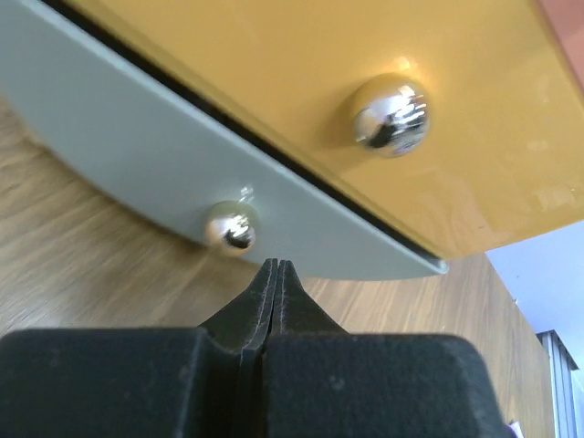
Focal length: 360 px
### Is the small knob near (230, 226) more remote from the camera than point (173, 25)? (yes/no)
Yes

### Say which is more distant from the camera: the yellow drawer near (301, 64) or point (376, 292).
Point (376, 292)

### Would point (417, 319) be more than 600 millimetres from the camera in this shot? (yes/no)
No

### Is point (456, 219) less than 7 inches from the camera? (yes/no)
Yes

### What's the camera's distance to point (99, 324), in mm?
Approximately 155 millimetres

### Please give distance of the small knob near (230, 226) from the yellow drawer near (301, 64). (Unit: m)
Approximately 0.068 metres

